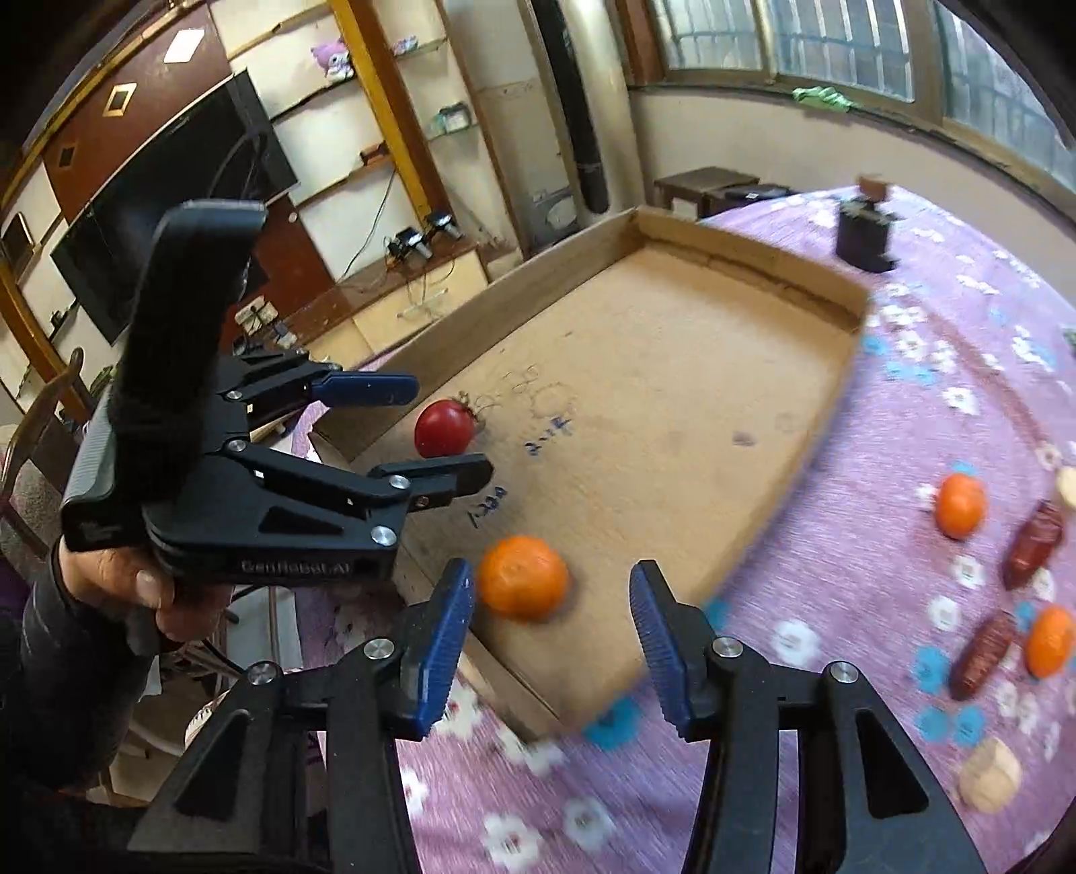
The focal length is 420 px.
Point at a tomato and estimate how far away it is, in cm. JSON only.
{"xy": [446, 429], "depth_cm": 20.2}
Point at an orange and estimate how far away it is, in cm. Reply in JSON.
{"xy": [521, 575], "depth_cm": 14.8}
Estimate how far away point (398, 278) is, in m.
1.521
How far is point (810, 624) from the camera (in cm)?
13.4
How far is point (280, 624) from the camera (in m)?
1.035
